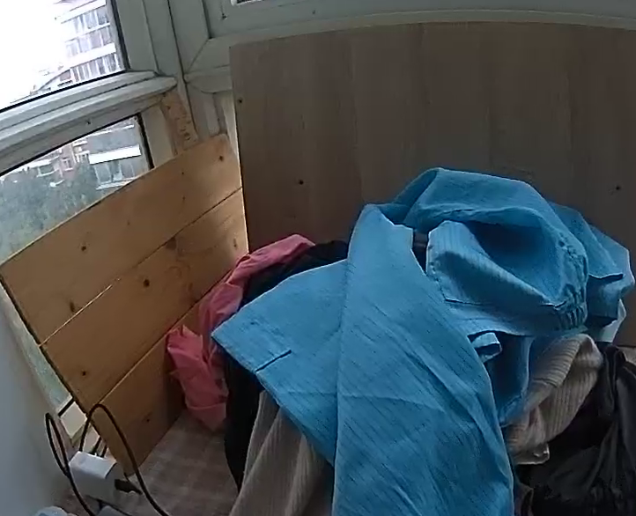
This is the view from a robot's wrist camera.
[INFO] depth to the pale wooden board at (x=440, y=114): 62.1 cm
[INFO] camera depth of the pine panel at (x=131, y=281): 58.0 cm
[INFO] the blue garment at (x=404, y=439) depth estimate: 30.2 cm
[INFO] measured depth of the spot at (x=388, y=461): 29.4 cm
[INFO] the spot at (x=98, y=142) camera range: 66.2 cm
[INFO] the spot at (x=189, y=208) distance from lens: 68.8 cm
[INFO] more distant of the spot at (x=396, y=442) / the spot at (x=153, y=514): the spot at (x=153, y=514)
